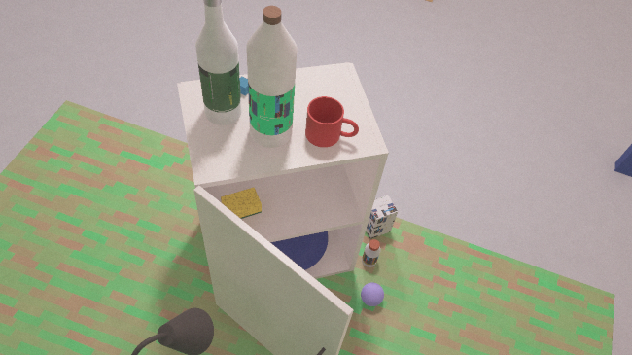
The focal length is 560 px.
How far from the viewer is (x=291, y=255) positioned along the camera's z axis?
1652 mm

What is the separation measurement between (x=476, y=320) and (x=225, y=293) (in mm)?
724

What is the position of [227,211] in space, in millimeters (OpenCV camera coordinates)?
(-166, 64, 1071)

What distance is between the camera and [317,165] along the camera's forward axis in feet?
3.777

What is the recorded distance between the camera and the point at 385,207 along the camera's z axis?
1.644m

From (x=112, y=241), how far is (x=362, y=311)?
74.4 cm

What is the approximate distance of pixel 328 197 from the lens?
4.728ft

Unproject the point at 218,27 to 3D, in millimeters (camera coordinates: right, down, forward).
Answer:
(-170, -263, 1004)

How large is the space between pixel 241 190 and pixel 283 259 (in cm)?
44.8

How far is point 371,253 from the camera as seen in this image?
160.2 cm

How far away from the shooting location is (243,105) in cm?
122.2

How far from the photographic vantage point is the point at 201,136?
116.6 centimetres

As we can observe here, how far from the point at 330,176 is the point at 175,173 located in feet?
1.903

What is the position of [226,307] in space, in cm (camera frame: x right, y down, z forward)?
(-23.8, 34.9, 152.0)

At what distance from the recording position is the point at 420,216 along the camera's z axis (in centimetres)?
282.9

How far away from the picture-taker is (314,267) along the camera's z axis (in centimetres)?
163.8
